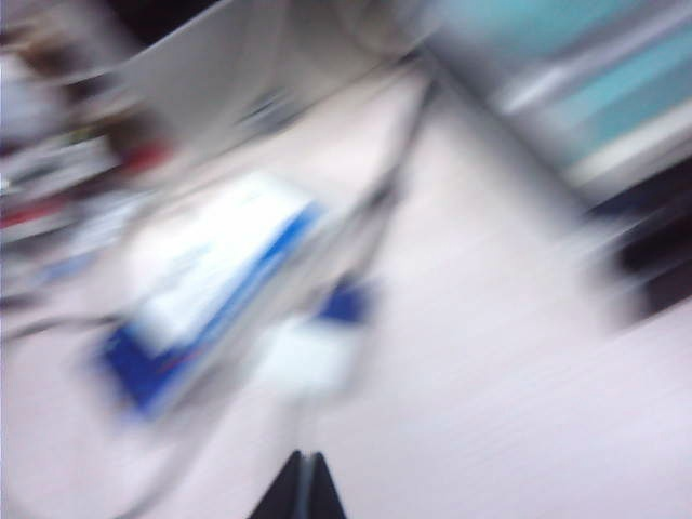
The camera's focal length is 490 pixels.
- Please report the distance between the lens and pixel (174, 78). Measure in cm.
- Looks like 40.7 cm.
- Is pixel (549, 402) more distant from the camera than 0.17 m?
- yep
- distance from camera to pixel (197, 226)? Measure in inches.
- Depth: 15.3 in.
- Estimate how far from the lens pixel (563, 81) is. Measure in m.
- About 0.198 m from the camera.
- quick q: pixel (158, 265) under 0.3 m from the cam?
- nope
